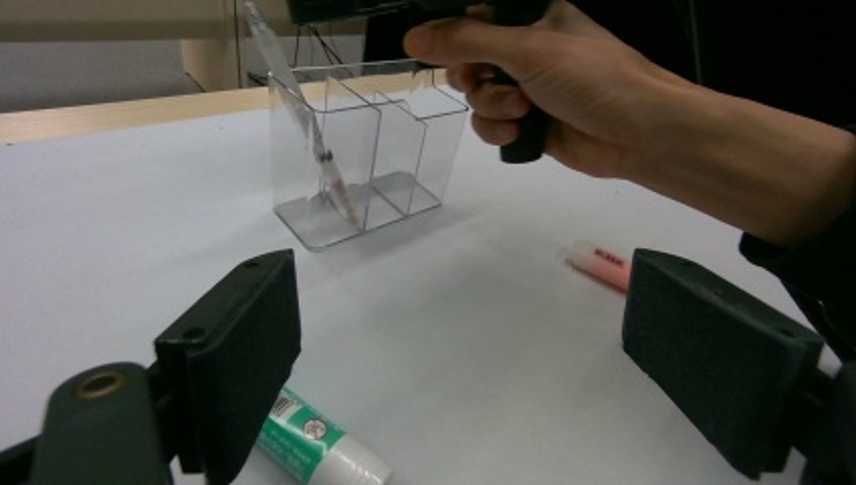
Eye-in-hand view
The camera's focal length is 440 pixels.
Set the gripper width for the organizer: how wide is it? Tell me briefly.
Answer:
Best guess: 132 millimeters.
Need depth of the pink marker from the camera. Tell me briefly.
Answer:
329 millimeters from the camera.
Say how far the organizer at (x=390, y=120) is from the pink marker at (x=590, y=257). Answer in a sentence.
Answer:
I'd say 180 millimeters.
